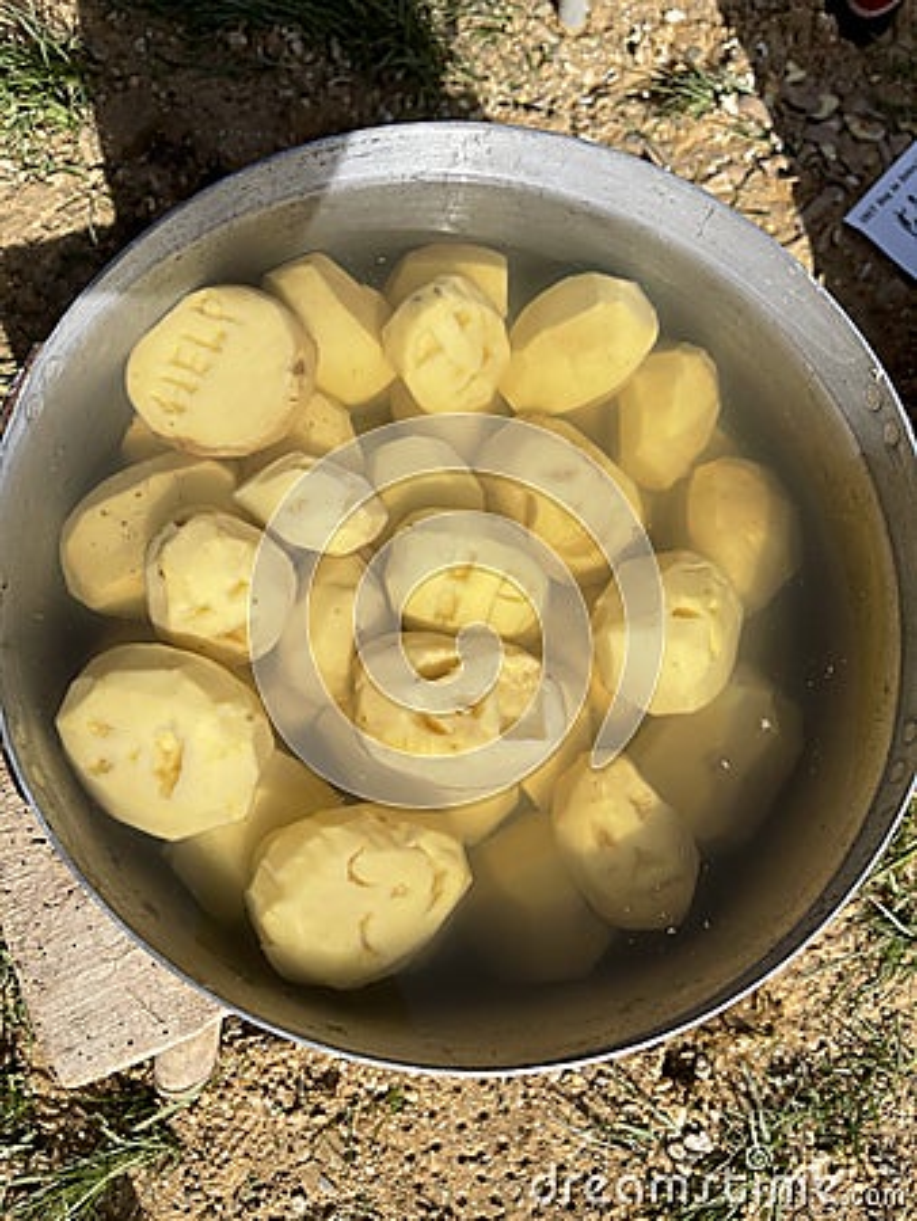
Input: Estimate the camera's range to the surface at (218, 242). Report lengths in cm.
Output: 90.4
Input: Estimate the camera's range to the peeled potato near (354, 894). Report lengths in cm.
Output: 84.6
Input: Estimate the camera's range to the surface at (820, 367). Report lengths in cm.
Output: 91.2
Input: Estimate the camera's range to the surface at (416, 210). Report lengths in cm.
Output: 93.0
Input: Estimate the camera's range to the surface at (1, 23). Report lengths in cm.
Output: 107.2
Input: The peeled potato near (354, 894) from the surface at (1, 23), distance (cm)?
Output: 48.9
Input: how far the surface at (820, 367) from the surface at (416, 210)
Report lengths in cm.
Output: 18.2
